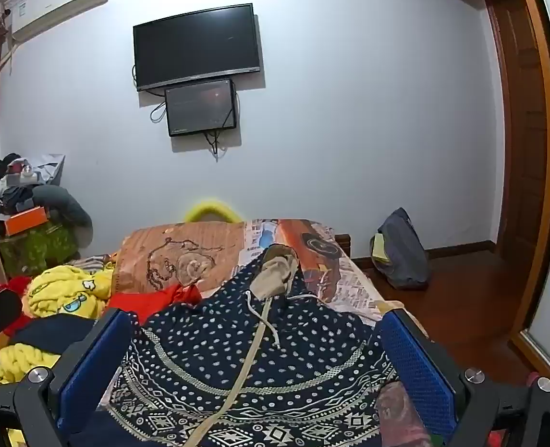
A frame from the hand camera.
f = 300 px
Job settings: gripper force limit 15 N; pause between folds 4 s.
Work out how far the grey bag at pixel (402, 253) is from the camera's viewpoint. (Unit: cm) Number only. 147
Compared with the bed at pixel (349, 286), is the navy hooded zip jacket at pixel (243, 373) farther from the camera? No.
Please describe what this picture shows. The picture shows a room in which a patterned navy hooded jacket is laid out in front of a robotic gripper, with other clothes nearby, wall-mounted screens above, and a grey bag on the wooden floor.
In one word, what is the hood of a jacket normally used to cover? Head
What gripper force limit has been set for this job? The limit is 15 N.
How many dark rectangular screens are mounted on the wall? There are two dark rectangular screens mounted on the wall.
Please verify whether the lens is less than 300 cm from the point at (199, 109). Yes.
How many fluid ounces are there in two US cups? There are 16 US fluid ounces in two US cups.
